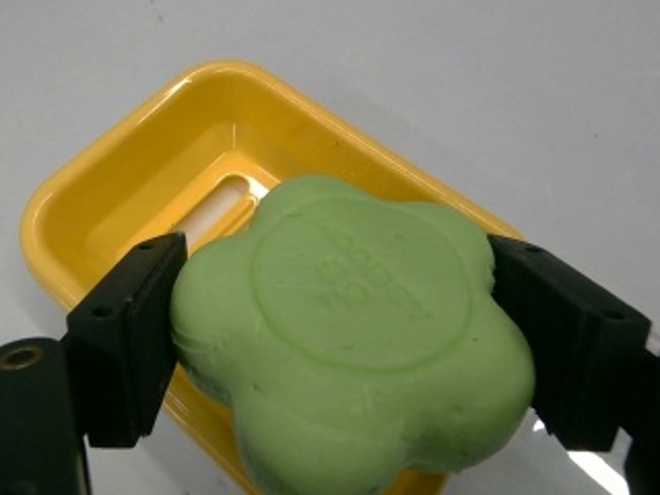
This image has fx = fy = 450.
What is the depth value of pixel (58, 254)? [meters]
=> 0.118 meters.
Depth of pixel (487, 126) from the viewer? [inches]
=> 7.3 inches.
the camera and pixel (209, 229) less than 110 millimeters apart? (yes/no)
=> No.
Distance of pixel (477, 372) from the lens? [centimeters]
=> 6.8 centimeters.
